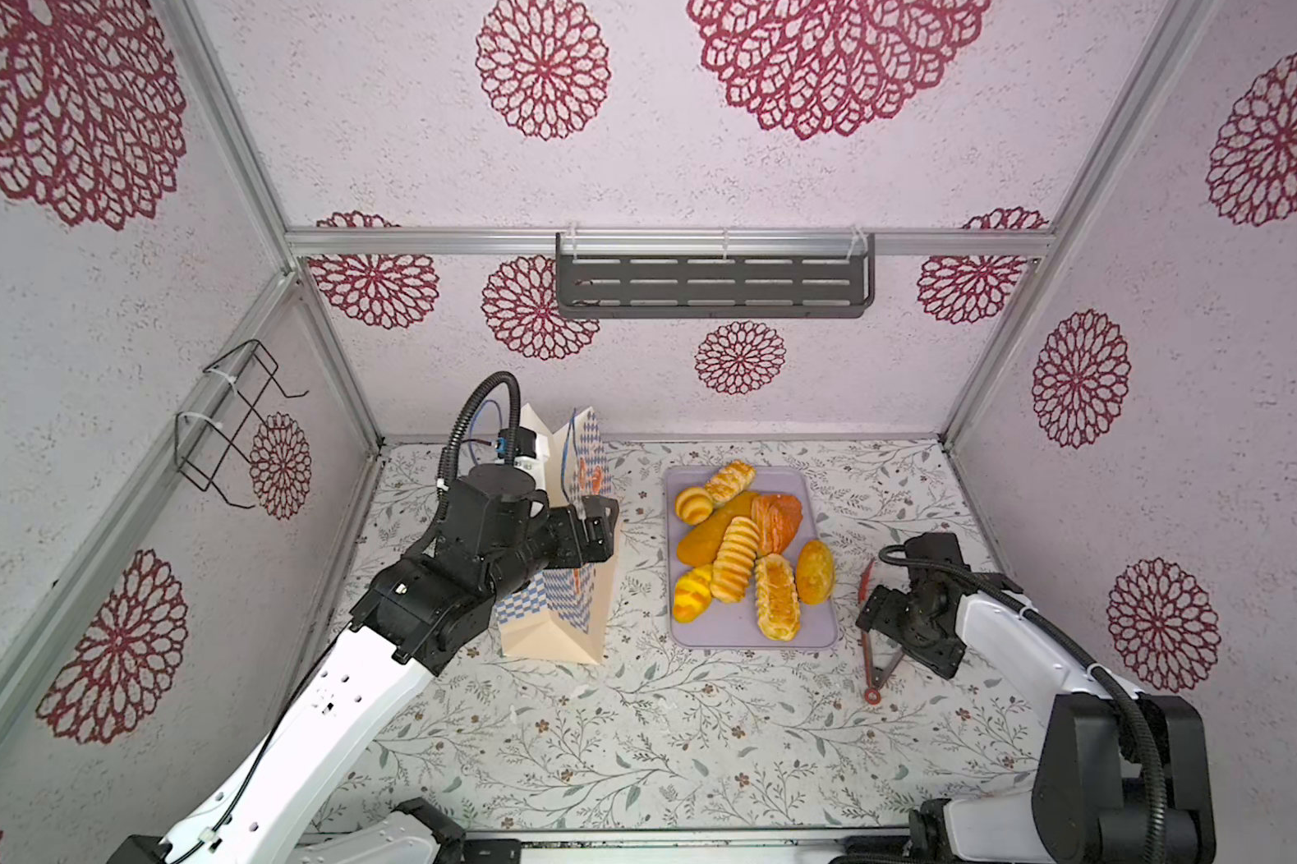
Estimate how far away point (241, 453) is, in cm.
79.8
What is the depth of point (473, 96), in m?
0.809
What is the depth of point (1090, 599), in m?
0.917
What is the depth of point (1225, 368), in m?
0.711
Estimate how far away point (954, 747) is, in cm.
85.7
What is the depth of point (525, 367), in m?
1.151
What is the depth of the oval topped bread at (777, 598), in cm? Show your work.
Edge pixels: (774, 554), (780, 642)
True size ~ 14.4 cm
Size in the image = sqrt((780 - 774)**2 + (642 - 554)**2) = 88 px
Focal length ~ 610 px
Depth = focal length * true size / size in the image = 610 * 14.4 / 88 = 99.8 cm
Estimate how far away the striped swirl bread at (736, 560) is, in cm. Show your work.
Edge pixels: (723, 603), (748, 517)
True size ~ 14.6 cm
Size in the image = sqrt((748 - 723)**2 + (603 - 517)**2) = 90 px
Depth = focal length * true size / size in the image = 610 * 14.6 / 90 = 99.0 cm
